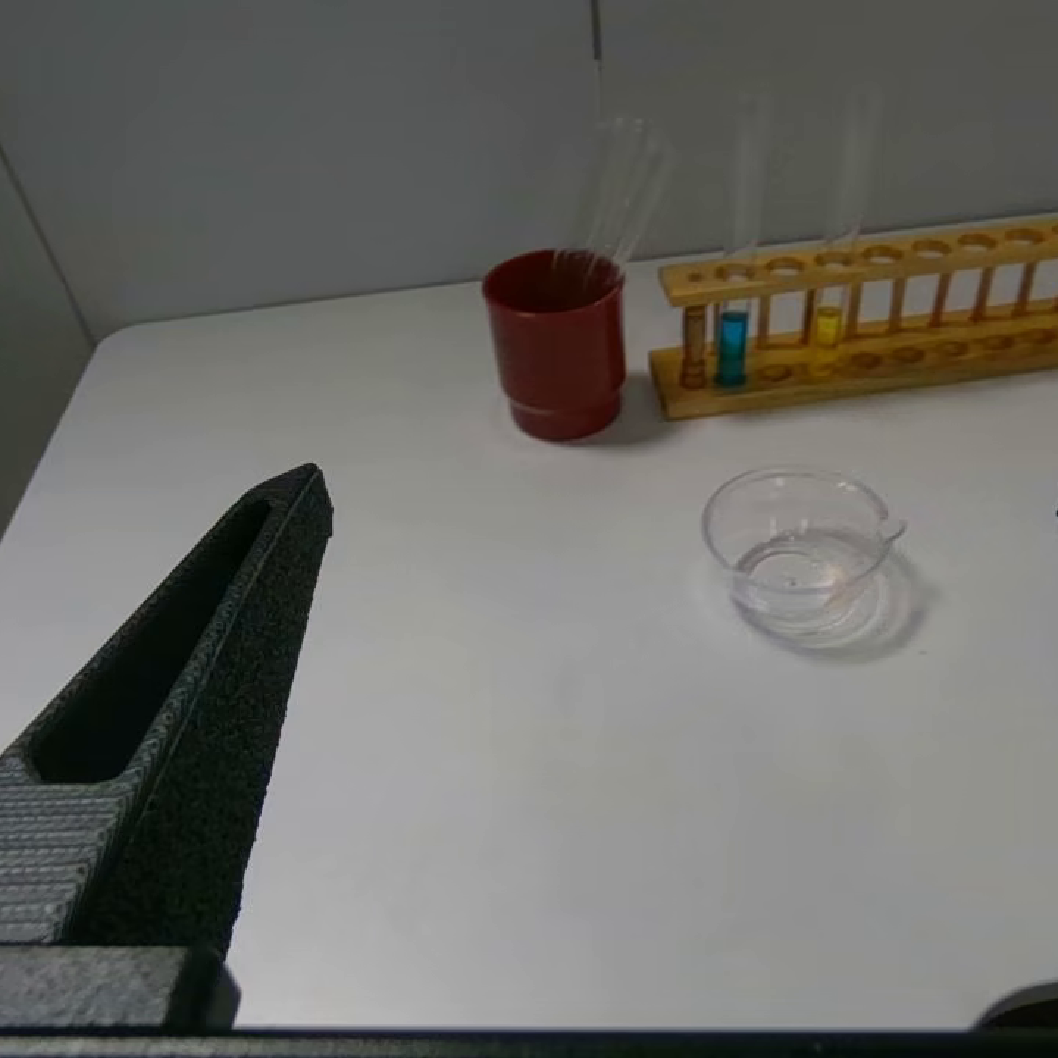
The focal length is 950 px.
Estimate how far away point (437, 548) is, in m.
0.497
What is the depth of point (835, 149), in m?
0.710
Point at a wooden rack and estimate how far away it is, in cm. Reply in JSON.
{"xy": [1057, 328], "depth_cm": 58.6}
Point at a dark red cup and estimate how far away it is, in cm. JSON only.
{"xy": [553, 340], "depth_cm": 51.2}
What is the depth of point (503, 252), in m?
0.730
